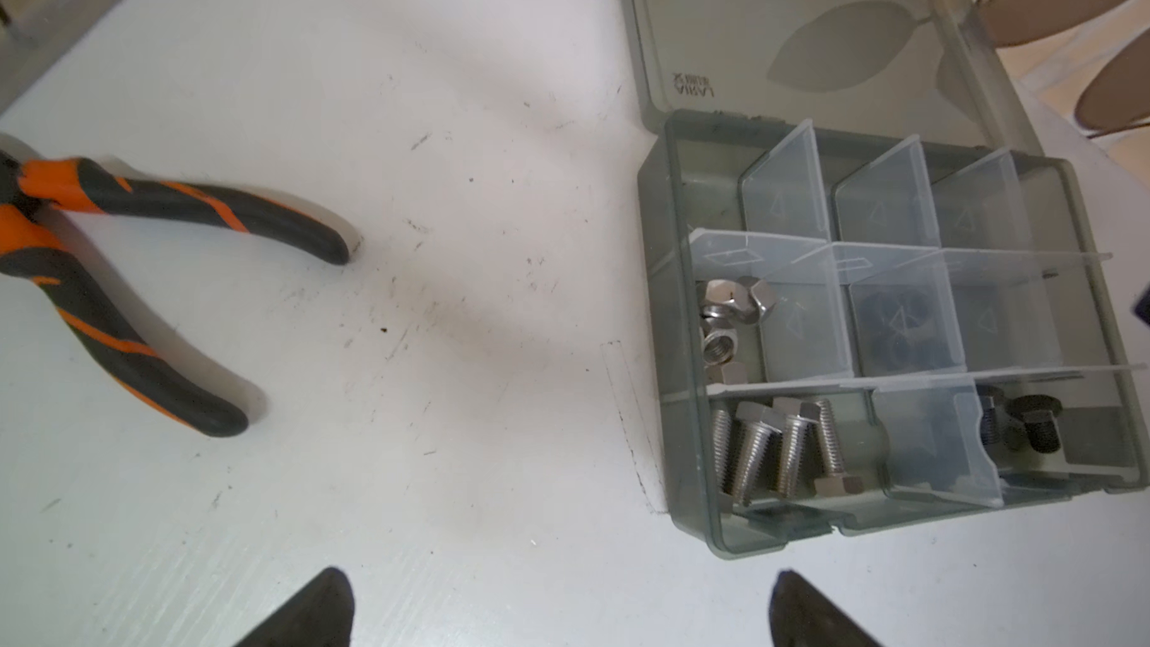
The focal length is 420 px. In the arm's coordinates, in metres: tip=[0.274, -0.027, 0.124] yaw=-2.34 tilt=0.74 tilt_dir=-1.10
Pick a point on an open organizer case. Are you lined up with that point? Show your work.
Open organizer case: pixel (669, 254)
Where the gripper would land if lowered vertically: (495, 523)
Offset right in the picture: about 0.077 m
Offset up in the picture: about 0.120 m
Picture right, in the arm's axes = (cos(yaw), sin(yaw)) = (cos(-2.34), sin(-2.34)) = (-0.696, -0.718)
Picture up, in the arm's axes = (-sin(yaw), cos(yaw)) = (0.718, -0.696)
Move = offset right * picture right + offset up * picture up = 0.077 * (-0.696, -0.718) + 0.120 * (0.718, -0.696) = (0.033, -0.139) m
Goal = tip + move = (0.274, -0.027) + (0.033, -0.139) = (0.307, -0.166) m
Distance to move = sqrt(0.033^2 + (-0.139)^2) = 0.143 m
Lined up (within 0.02 m)? 0.143 >= 0.02, so no
